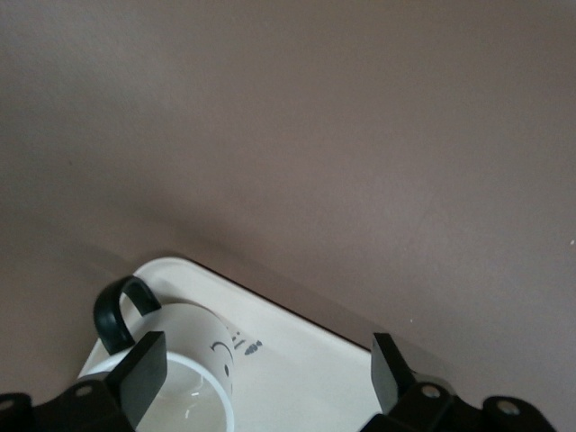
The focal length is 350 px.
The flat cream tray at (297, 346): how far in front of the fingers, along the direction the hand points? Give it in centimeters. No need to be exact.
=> 12
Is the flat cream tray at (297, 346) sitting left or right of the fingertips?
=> right
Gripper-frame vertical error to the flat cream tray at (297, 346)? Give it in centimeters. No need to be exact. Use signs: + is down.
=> 5
